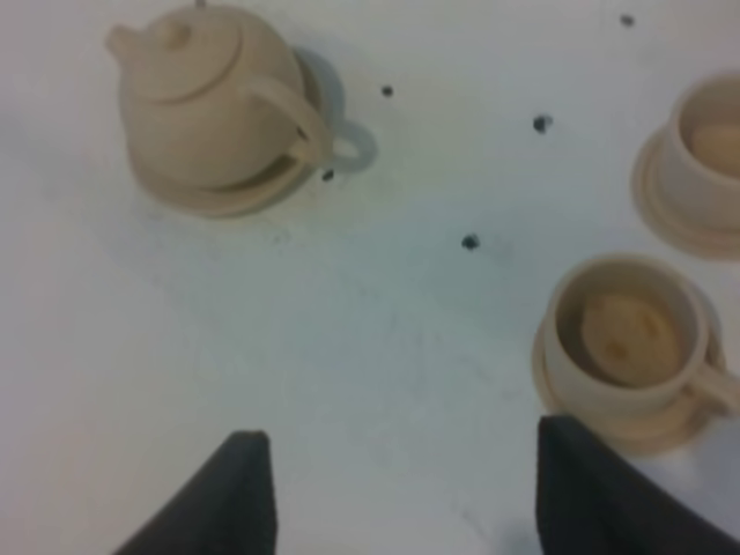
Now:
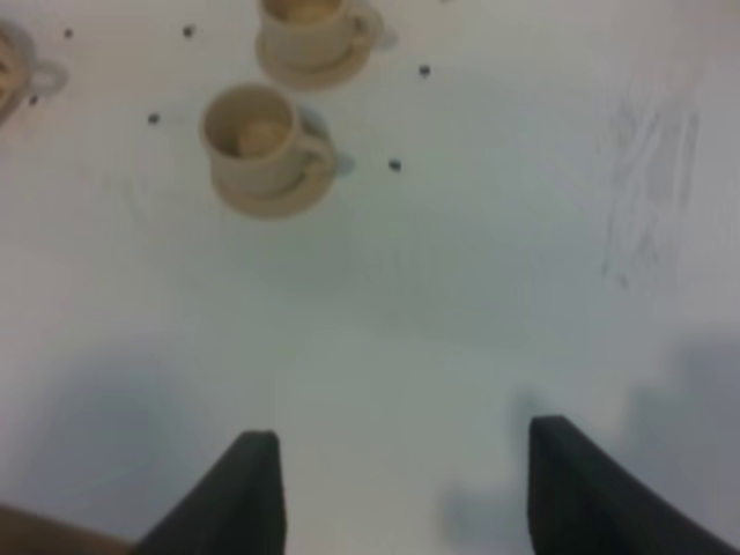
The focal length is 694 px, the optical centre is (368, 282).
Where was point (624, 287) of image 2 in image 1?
out of view
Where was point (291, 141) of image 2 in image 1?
[688, 375]
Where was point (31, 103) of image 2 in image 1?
[325, 178]
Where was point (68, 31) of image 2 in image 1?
[388, 88]
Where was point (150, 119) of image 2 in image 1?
[465, 242]
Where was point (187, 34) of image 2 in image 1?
[539, 127]
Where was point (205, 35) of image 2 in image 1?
[562, 133]
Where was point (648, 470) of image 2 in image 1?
out of view
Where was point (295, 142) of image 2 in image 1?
[693, 378]
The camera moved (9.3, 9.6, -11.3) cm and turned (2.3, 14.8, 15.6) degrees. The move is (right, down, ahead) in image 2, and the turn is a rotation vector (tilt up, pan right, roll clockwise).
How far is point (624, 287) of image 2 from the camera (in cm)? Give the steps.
In image 1: out of view, so can't triangulate
Depth by eye: about 37.5 cm
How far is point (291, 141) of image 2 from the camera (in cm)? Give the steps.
In image 1: (688, 375)
Lens distortion: small
With the camera's turn undone = (688, 375) rotated by (-2.3, -14.8, -15.6) degrees = (508, 335)
Parallax in x = 508 - 291 = 217 px
Pixels from centre = 508 - 368 = 140 px
Depth = (focal length * move right - pixels from centre * move ahead) / parallax = (694 * 9.3 - 140 * (-11.3)) / 217 = (6454.2 - (-1582)) / 217 = 8036.2 / 217 = 37.0 cm
